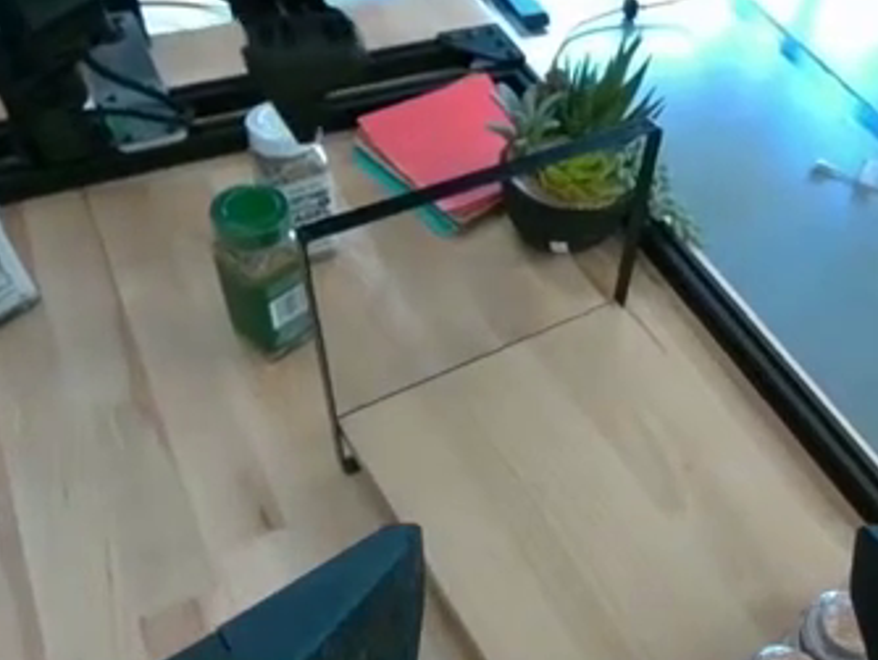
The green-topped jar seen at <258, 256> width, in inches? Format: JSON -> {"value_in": 2.0}
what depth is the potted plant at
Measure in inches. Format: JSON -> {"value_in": 23.3}
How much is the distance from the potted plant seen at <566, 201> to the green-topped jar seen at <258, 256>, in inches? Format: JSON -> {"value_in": 8.4}
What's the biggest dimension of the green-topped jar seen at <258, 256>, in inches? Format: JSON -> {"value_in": 4.2}
